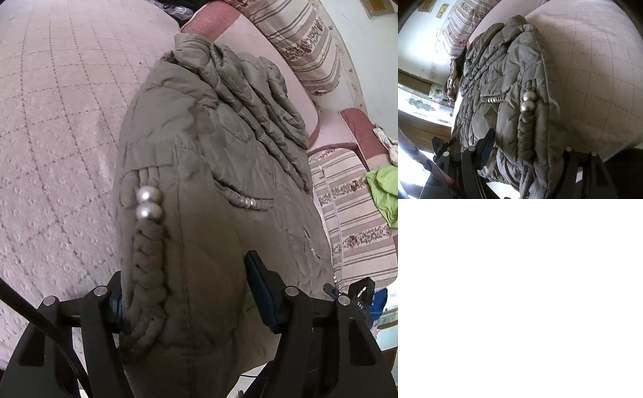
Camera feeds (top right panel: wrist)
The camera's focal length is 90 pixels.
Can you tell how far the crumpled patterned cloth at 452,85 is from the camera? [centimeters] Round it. I'd estimate 83 centimeters.
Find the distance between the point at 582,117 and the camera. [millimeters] Somewhere near 96 millimeters.
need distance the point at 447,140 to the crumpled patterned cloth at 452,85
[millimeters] Approximately 704 millimeters.
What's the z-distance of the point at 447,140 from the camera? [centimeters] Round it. Roughly 89 centimeters.
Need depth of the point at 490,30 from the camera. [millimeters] About 245 millimeters from the camera.
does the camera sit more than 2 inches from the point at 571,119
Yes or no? yes
